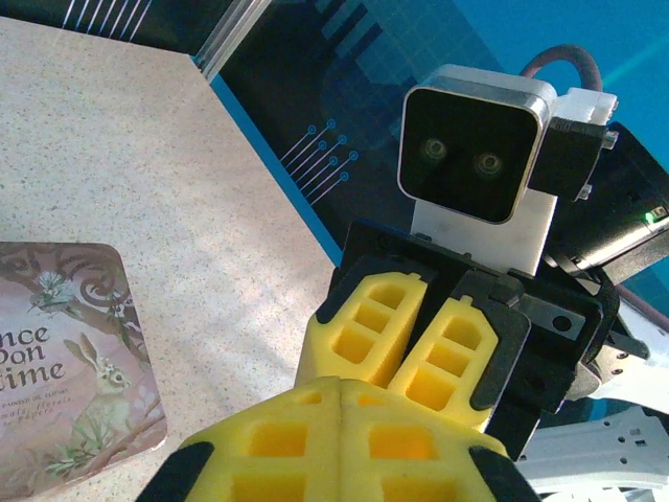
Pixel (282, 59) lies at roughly 30.5 in from the camera.
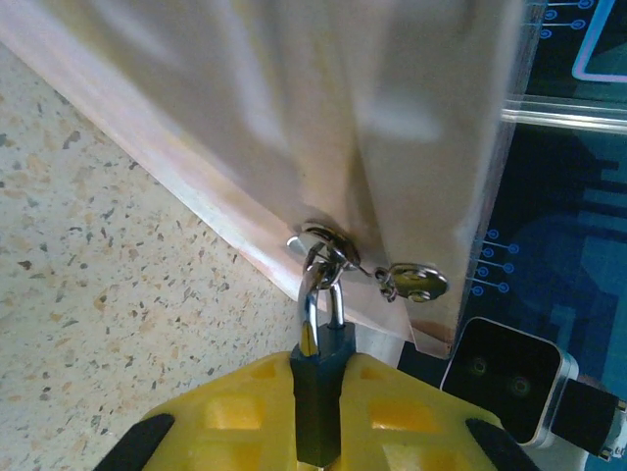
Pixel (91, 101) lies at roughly 3.2 in from the camera.
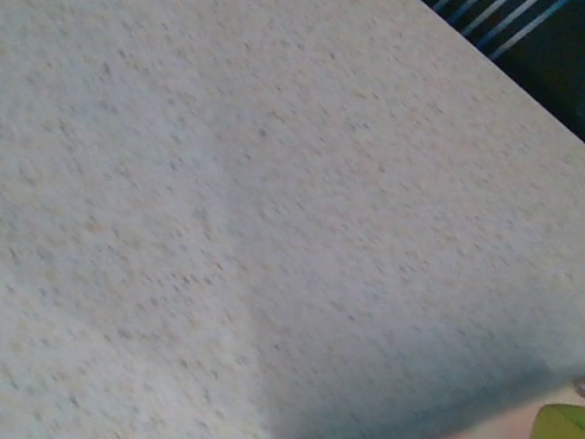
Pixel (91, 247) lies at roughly 10.6 in from the camera.
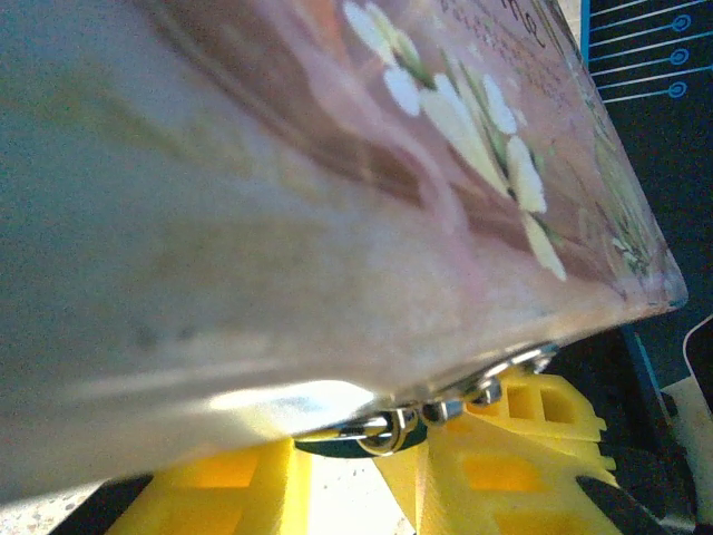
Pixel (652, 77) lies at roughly 20.6 in from the camera.
